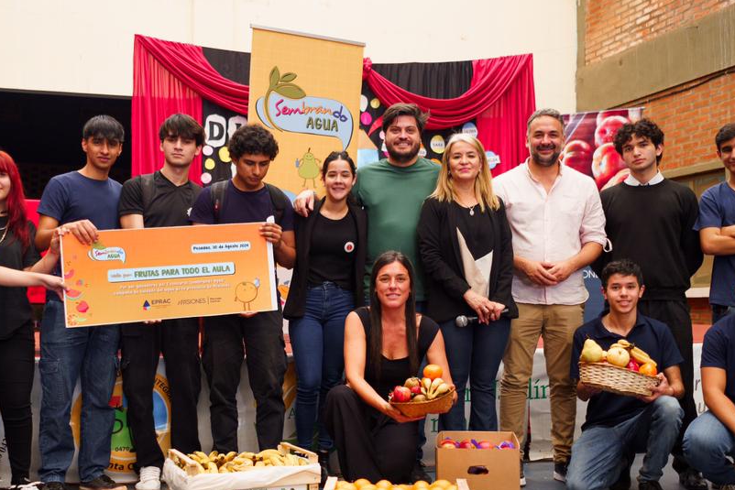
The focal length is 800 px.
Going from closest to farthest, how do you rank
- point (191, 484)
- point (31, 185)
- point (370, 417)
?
point (191, 484), point (370, 417), point (31, 185)

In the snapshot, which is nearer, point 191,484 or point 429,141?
point 191,484

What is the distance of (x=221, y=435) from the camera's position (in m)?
4.01

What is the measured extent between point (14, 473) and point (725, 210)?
390 cm

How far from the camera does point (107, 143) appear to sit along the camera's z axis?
3906mm

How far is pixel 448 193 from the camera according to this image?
4189 mm

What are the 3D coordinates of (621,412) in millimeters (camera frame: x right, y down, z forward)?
(1260, 835, 4010)

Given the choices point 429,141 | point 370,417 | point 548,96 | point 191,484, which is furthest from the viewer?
point 548,96

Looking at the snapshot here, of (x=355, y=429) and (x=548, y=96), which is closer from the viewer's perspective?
(x=355, y=429)

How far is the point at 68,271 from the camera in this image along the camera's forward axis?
3.77 metres

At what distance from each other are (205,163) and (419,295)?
4158 millimetres

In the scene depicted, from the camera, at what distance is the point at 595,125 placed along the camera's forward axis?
26.3 ft

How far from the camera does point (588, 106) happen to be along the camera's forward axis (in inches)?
404

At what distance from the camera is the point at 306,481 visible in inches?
132

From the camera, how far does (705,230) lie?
171 inches

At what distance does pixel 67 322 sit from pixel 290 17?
6.32 metres

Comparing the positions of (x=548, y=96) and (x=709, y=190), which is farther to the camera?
(x=548, y=96)

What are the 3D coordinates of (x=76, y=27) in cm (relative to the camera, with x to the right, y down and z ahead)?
(-311, -232, 855)

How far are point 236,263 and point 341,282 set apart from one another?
1.77ft

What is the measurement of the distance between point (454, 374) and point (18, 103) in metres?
9.21

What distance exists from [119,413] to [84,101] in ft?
23.3

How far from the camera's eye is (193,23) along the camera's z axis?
892 centimetres

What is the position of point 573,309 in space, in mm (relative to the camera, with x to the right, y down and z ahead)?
(1097, 346, 4337)
